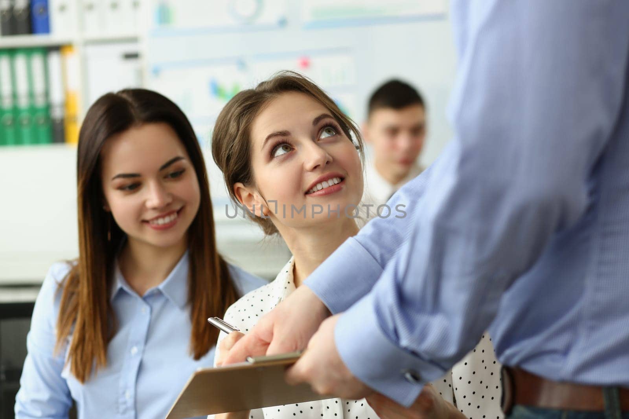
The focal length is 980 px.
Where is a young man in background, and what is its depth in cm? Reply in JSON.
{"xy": [392, 141], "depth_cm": 252.1}
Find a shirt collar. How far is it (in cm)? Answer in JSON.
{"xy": [166, 286], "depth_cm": 155.1}
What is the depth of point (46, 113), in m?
2.82
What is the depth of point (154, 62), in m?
2.79
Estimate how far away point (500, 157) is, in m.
0.77
